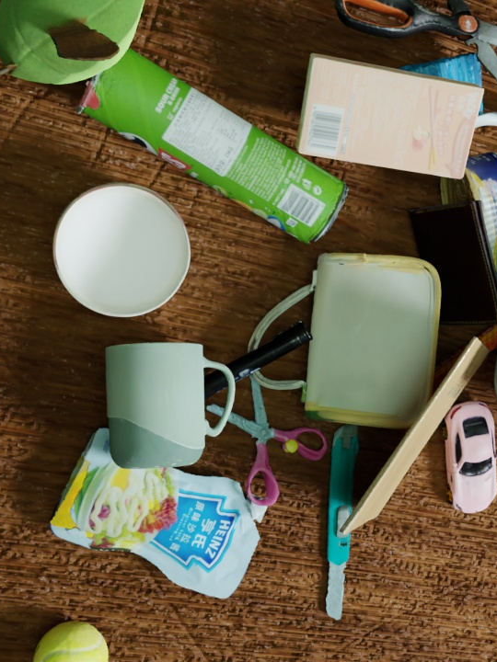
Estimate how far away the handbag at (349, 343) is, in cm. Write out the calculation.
Opposite edges: (249, 341), (438, 340)
Actual size parallel to the image plane ~ 18.3 cm
Size in the image = sqrt((438 - 249)**2 + (341 - 340)**2) = 189 px
Focal length ~ 840 px
Depth = focal length * actual size / size in the image = 840 * 18.3 / 189 = 81.3 cm
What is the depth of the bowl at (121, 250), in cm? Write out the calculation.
Opposite edges: (53, 250), (191, 250)
Actual size parallel to the image plane ~ 12.1 cm
Size in the image = 191 - 53 = 138 px
Depth = focal length * actual size / size in the image = 840 * 12.1 / 138 = 73.7 cm
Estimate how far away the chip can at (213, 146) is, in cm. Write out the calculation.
Opposite edges: (95, 75), (337, 216)
Actual size parallel to the image plane ~ 24.7 cm
Size in the image = sqrt((337 - 95)**2 + (216 - 75)**2) = 280 px
Depth = focal length * actual size / size in the image = 840 * 24.7 / 280 = 74.1 cm
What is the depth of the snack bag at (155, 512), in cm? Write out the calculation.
Opposite edges: (69, 478), (254, 552)
Actual size parallel to the image plane ~ 18.7 cm
Size in the image = sqrt((254 - 69)**2 + (552 - 478)**2) = 199 px
Depth = focal length * actual size / size in the image = 840 * 18.7 / 199 = 78.9 cm
